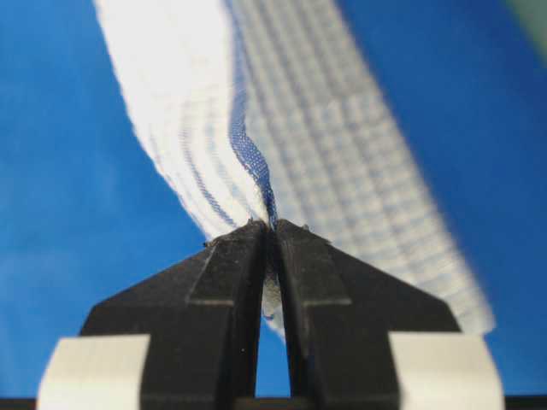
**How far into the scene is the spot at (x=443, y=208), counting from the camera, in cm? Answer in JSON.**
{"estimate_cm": 36.5}

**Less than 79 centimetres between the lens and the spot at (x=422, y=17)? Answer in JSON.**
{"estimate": true}

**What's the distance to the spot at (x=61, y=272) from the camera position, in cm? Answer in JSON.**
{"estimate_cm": 34.1}

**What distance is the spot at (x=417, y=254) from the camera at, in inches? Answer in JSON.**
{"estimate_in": 13.9}

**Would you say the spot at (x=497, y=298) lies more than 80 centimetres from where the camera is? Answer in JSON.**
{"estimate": false}

